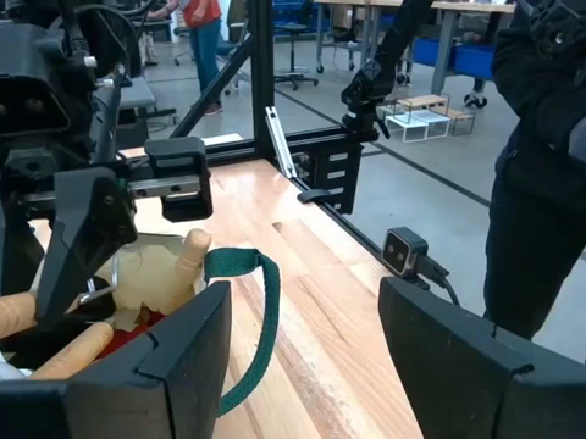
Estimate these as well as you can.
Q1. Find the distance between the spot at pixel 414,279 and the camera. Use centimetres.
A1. ~48.8 cm

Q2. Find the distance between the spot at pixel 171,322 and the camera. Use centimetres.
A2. ~7.6 cm

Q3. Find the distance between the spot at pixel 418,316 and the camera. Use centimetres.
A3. ~8.4 cm

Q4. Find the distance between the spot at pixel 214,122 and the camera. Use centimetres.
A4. ~333.4 cm

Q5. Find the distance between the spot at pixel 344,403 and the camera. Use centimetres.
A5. ~34.3 cm

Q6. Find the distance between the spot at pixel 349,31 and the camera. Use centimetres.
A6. ~533.1 cm

